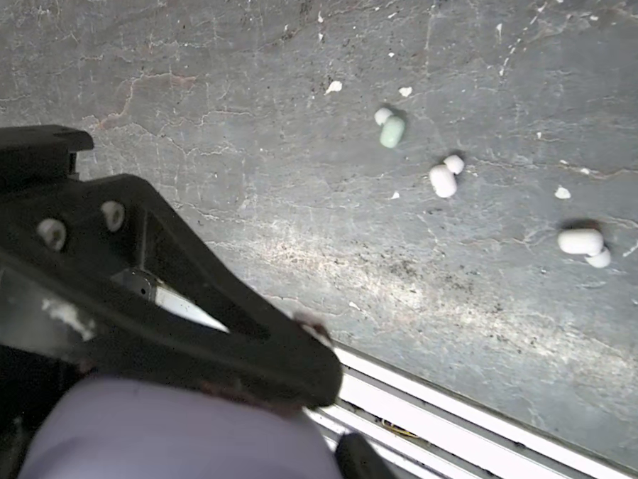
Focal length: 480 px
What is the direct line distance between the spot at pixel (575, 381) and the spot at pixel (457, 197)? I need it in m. Measured point to point, the spot at pixel (575, 381) and the spot at pixel (457, 197) are 0.130 metres apart.
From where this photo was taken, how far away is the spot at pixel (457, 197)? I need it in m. From the viewpoint of this photo, the spot at pixel (457, 197) is 0.376 metres away.
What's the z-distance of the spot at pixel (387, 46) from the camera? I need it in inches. In this image, the depth of the spot at pixel (387, 46) is roughly 14.4 inches.
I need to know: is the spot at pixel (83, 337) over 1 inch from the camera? Yes.
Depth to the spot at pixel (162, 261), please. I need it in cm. The distance between the lens and the spot at pixel (162, 261) is 11.6 centimetres.
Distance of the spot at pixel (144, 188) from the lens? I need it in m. The z-distance from the camera to the spot at pixel (144, 188) is 0.122 metres.
